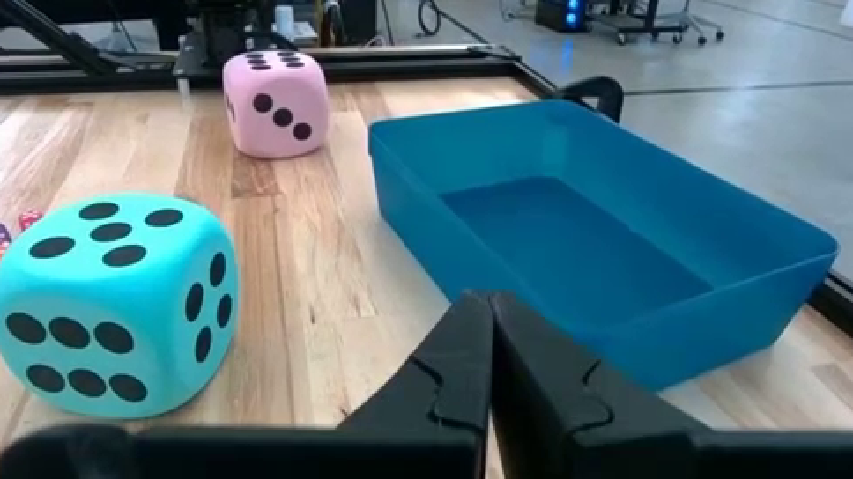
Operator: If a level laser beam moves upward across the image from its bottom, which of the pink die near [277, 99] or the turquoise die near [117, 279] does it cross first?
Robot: The turquoise die.
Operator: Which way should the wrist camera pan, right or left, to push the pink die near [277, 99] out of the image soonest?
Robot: Right.
